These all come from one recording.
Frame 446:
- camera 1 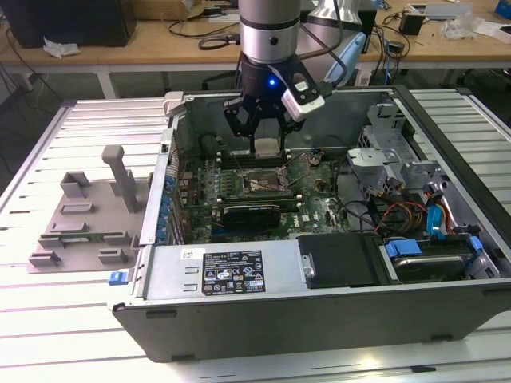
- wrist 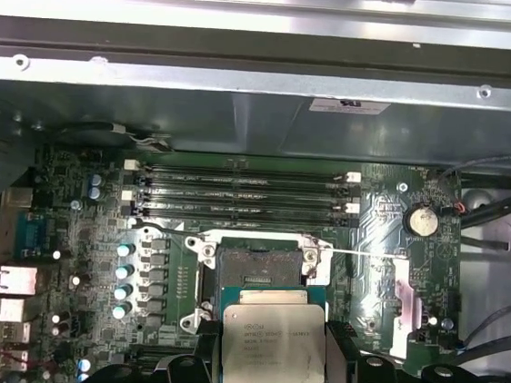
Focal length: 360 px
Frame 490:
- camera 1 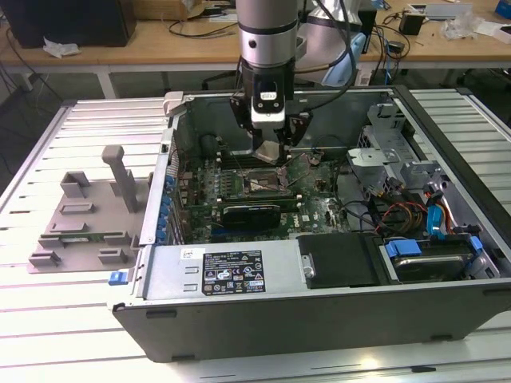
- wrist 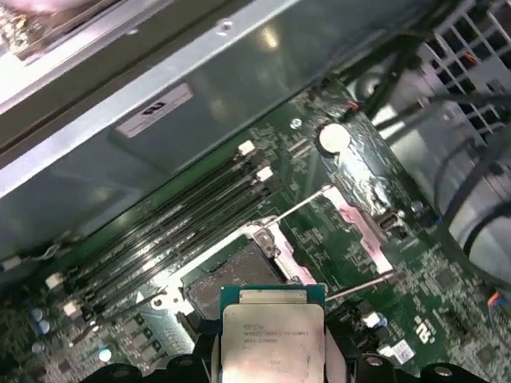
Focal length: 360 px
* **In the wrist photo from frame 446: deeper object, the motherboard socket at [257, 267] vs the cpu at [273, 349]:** the motherboard socket
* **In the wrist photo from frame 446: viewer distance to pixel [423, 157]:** 24.2 cm
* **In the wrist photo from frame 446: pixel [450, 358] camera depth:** 25.0 cm
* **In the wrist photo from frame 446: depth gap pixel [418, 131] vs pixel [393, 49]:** 7.1 cm
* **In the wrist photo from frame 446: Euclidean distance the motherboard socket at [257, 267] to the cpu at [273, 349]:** 9.9 cm
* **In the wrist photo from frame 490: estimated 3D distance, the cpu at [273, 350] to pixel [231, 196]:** 11.6 cm
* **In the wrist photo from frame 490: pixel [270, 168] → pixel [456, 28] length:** 14.5 cm
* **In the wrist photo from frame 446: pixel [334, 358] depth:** 13.2 cm
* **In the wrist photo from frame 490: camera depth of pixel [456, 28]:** 22.4 cm
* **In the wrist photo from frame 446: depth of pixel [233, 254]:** 24.8 cm
